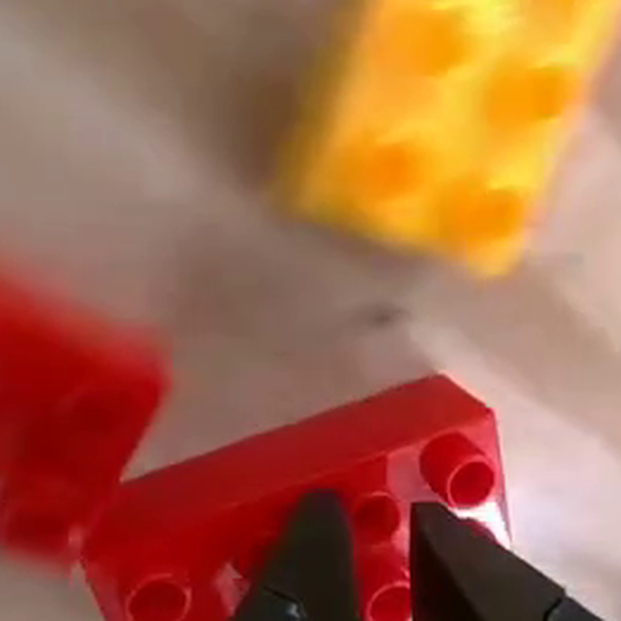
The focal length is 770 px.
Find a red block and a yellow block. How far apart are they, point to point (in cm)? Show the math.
Red block: at (10, 397), depth ≈ 9.2 cm
Yellow block: at (432, 138), depth ≈ 9.9 cm
Gap across the image ≈ 6.1 cm
Depth gap = 9.9 - 9.2 = 0.7 cm
Distance = √(gap across the image² + depth gap²) = √(6.1² + 0.7²) = 6.1 cm
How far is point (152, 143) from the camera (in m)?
0.107
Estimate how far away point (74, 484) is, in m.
0.098
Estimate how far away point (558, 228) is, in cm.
13.4
